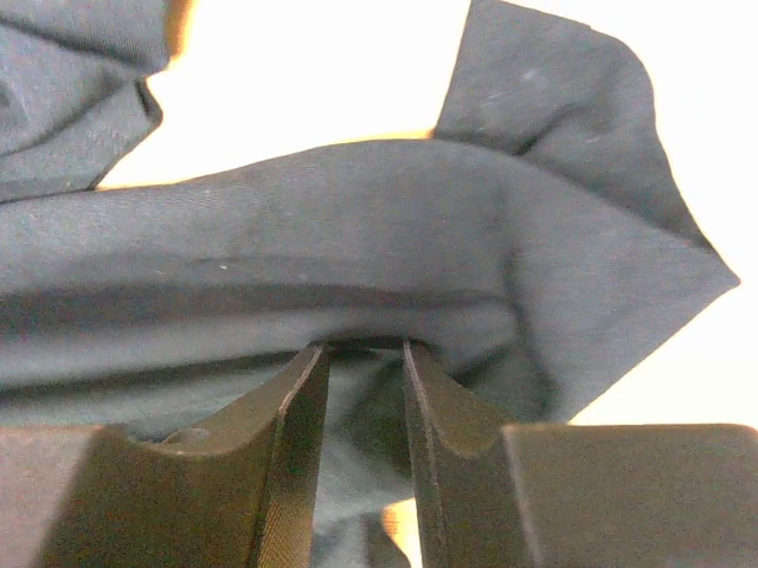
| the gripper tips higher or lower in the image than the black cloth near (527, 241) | lower |
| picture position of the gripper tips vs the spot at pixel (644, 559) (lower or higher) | higher |
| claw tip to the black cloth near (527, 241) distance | 0.06 meters |
